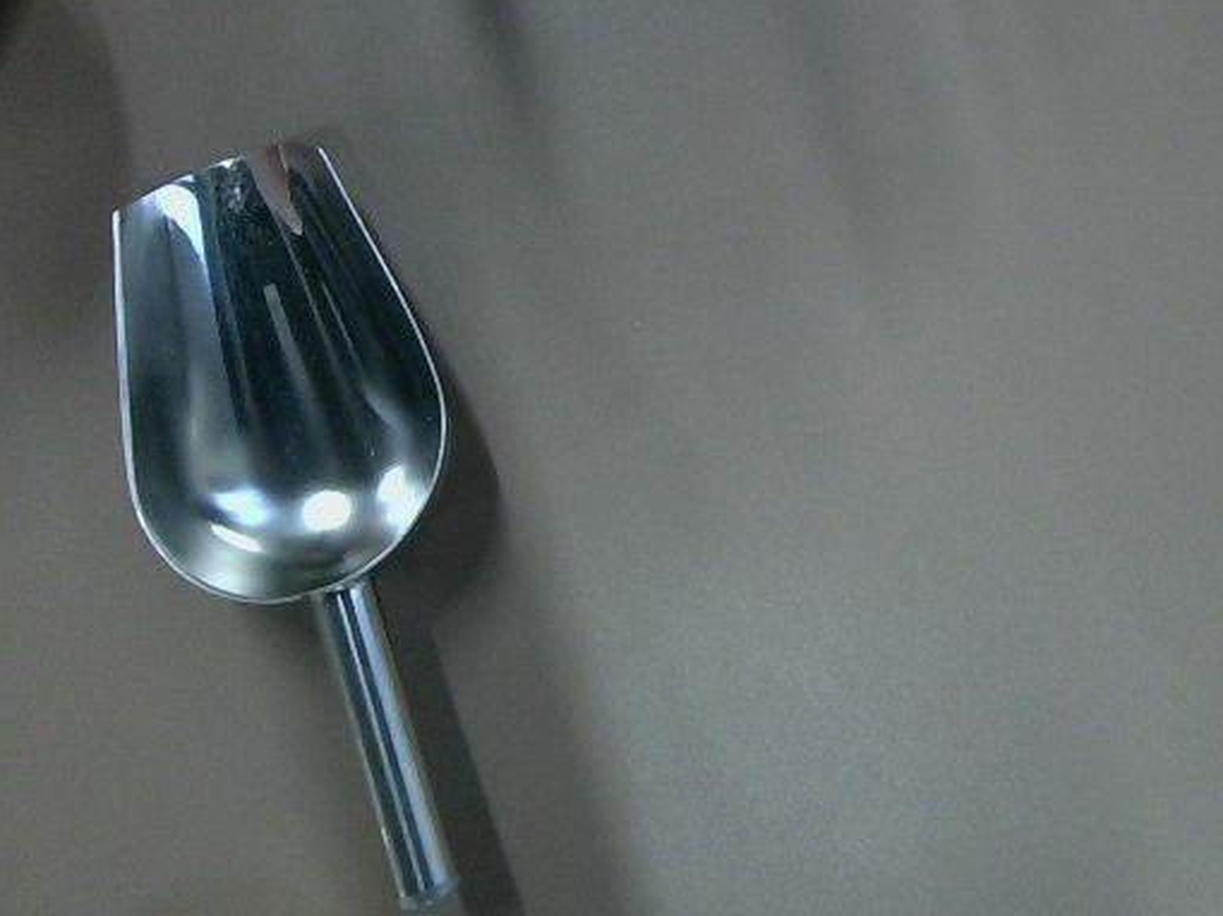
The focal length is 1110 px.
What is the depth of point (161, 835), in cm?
37.2
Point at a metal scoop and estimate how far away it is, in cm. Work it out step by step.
Position in the image: (281, 406)
Edge pixels: (150, 538), (413, 522)
Span in the image = √((413 − 150)² + (538 − 522)²) = 263 px
Actual span ≈ 7.8 cm
Depth = focal length × actual span ÷ span in the image = 1110 × 7.8 ÷ 263 = 32.9 cm
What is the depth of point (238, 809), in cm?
37.3
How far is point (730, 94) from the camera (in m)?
0.37
